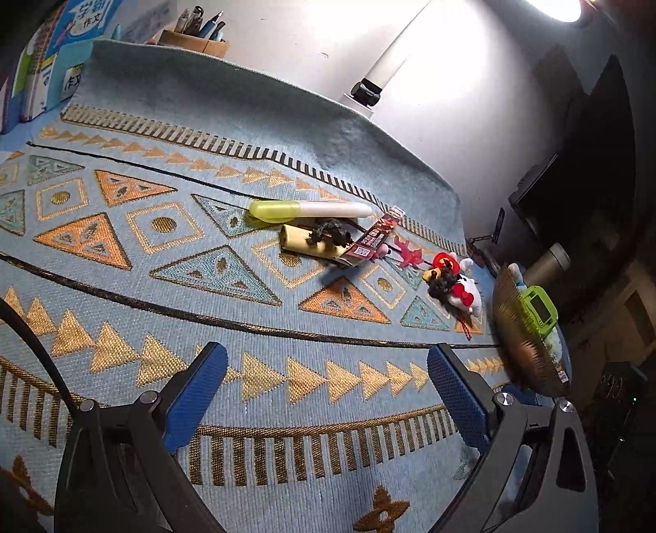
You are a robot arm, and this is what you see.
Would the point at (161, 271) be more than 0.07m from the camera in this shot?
yes

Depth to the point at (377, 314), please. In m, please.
0.207m

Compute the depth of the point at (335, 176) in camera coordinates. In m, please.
0.304m

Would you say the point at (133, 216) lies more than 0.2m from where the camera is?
no

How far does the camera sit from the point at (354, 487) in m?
0.102m

